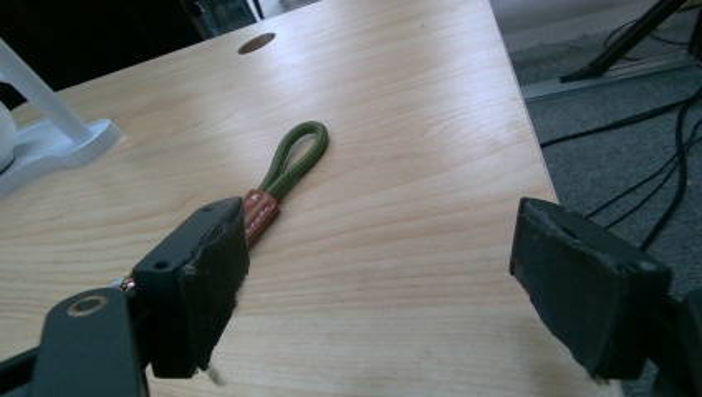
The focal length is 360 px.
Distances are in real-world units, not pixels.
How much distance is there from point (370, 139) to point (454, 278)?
0.343ft

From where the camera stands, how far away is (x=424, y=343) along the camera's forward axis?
0.120m

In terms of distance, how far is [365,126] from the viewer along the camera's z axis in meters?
0.222

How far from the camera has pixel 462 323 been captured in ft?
0.394

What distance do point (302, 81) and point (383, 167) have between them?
0.494 feet

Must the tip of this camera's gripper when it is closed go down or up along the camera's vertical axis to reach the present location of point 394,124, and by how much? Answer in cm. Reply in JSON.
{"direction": "up", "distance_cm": 5.0}

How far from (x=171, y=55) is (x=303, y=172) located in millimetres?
445

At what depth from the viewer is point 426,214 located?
0.518 feet

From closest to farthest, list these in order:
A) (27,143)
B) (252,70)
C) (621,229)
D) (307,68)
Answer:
(307,68)
(252,70)
(27,143)
(621,229)

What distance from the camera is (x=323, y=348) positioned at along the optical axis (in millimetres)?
131

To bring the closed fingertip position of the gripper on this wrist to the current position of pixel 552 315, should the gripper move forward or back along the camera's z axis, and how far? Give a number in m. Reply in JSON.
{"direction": "back", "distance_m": 0.034}

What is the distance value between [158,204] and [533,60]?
152.9 centimetres

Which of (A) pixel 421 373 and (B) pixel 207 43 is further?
(B) pixel 207 43

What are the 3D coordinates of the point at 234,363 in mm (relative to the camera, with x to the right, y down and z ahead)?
(-45, 64, 139)

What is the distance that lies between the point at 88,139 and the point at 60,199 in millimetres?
71

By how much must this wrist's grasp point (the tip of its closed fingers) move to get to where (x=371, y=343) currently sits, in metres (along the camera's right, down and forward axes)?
(-0.001, 0.044, 0.014)

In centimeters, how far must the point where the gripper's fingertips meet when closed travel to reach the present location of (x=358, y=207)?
6.3

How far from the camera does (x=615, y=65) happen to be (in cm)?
117.7

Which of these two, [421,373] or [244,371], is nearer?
[421,373]

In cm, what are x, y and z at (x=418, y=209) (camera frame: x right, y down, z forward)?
(3.0, 0.5, 16.1)

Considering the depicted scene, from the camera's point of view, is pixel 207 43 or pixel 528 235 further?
pixel 207 43

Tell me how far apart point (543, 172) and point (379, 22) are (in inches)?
9.73

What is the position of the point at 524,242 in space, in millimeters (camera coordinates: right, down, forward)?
(42, 11, 87)

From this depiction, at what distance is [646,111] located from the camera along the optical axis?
1002 millimetres

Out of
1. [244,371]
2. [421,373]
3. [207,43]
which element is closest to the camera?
[421,373]

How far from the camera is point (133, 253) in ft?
0.695

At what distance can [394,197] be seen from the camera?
6.74 inches
